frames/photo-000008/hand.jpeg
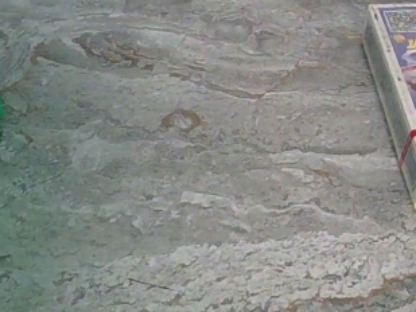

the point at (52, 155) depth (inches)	8
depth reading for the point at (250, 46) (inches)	9
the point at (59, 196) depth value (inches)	7
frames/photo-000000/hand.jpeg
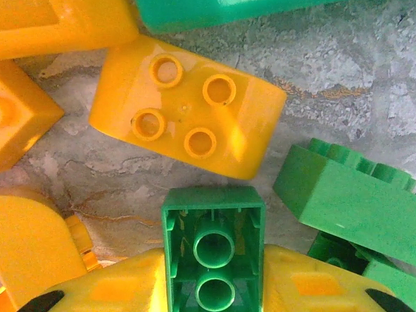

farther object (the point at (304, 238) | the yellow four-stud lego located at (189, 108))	point at (304, 238)
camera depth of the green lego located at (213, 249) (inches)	4
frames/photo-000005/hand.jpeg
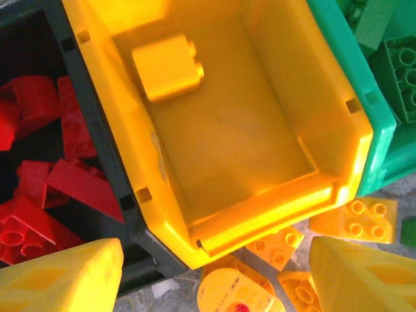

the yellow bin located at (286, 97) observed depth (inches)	7
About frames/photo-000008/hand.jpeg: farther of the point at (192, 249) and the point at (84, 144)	point at (84, 144)
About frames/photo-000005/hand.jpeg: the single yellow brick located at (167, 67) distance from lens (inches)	7
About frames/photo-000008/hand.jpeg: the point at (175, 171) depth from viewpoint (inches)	7
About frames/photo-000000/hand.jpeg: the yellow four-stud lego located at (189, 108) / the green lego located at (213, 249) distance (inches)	2
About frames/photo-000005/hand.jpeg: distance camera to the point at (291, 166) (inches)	8
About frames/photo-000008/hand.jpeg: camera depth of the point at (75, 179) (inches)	7
